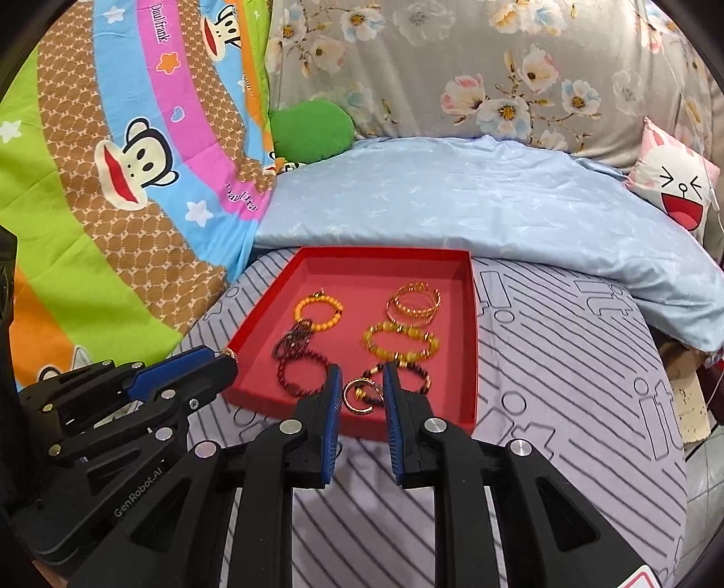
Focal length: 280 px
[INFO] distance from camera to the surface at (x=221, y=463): 6 cm.
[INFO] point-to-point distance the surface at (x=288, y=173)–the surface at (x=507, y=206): 69 cm.
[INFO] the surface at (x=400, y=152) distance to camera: 87 cm.
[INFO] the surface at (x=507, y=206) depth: 47 cm.
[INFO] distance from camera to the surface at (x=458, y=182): 58 cm.
